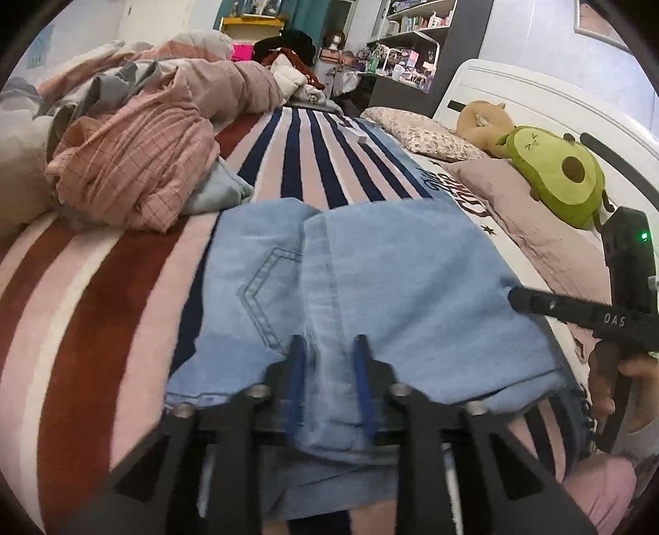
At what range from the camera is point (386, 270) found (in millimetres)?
169

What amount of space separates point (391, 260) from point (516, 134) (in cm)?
77.8

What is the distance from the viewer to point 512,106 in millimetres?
675

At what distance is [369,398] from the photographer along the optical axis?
81mm

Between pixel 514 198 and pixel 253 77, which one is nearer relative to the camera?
pixel 514 198

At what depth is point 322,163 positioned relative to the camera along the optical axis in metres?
0.461

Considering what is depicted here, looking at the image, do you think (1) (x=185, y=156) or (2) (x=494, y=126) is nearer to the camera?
(1) (x=185, y=156)

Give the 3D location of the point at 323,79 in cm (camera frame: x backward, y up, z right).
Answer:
(-215.0, 214.5, -4.5)

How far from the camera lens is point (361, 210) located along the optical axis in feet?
0.689

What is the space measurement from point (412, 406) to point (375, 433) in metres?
0.015

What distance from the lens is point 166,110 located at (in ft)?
0.680

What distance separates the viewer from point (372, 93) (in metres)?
1.100

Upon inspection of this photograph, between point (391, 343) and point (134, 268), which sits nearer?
point (391, 343)

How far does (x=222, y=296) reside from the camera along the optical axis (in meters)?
0.142

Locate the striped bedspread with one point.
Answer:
(103,296)

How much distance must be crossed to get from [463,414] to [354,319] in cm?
8.5

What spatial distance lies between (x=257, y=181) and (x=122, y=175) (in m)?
0.205

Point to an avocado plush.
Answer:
[564, 177]

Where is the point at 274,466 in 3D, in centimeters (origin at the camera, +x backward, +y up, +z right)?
(-10.3, -10.0, -2.8)
